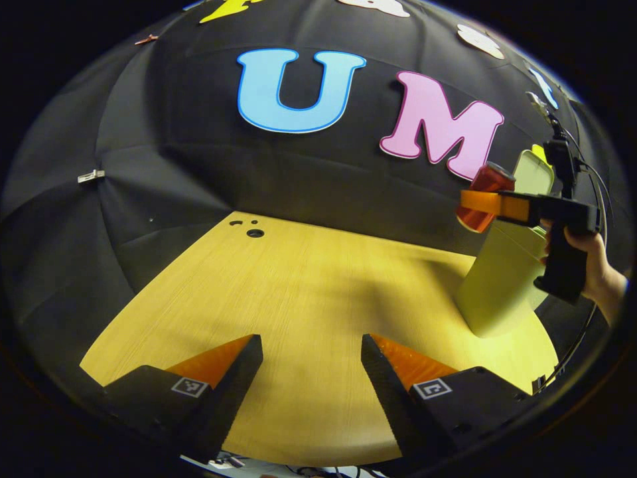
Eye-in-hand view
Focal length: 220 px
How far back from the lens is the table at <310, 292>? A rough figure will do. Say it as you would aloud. forty-four centimetres
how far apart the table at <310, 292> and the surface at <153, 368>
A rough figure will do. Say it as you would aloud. thirty-eight centimetres
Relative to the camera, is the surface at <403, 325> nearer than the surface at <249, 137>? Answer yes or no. yes
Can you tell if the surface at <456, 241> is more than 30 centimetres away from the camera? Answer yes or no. yes
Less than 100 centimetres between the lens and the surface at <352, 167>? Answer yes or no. yes
